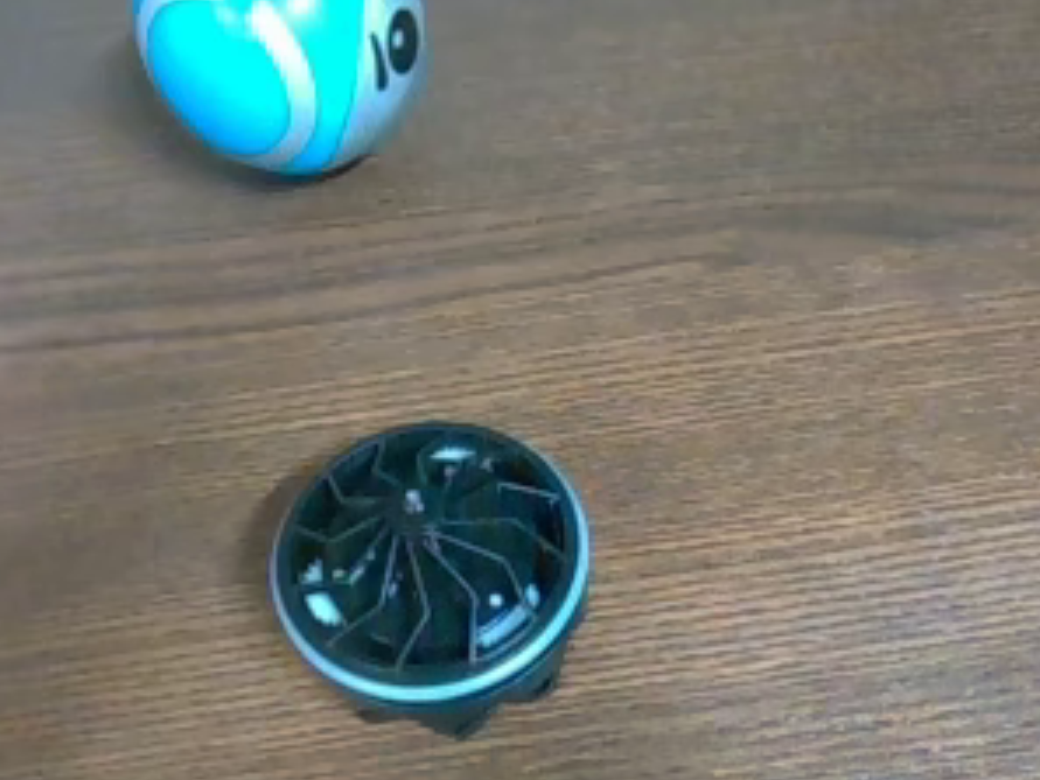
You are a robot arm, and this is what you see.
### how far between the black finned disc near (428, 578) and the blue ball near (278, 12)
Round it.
about 12 cm

